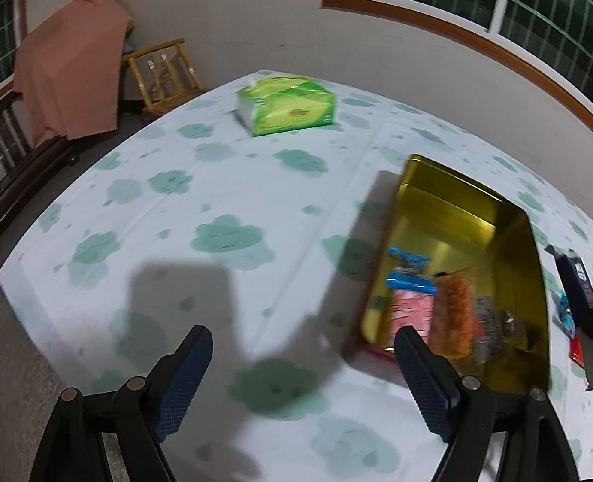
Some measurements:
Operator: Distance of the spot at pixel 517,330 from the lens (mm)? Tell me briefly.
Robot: Seen from the camera, the spot at pixel 517,330 lies at a depth of 165 millimetres.
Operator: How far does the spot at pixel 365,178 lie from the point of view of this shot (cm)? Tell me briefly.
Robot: Along the camera's viewing axis, the spot at pixel 365,178 is 31.6 centimetres out.
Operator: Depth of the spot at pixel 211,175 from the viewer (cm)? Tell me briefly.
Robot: The spot at pixel 211,175 is at a depth of 30.2 centimetres.
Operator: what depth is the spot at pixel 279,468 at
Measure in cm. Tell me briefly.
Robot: In camera coordinates, the spot at pixel 279,468 has a depth of 12.6 centimetres.
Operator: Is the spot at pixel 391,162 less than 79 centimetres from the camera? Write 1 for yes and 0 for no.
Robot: 1
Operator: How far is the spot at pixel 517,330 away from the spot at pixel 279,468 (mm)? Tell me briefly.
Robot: The spot at pixel 517,330 and the spot at pixel 279,468 are 226 millimetres apart.
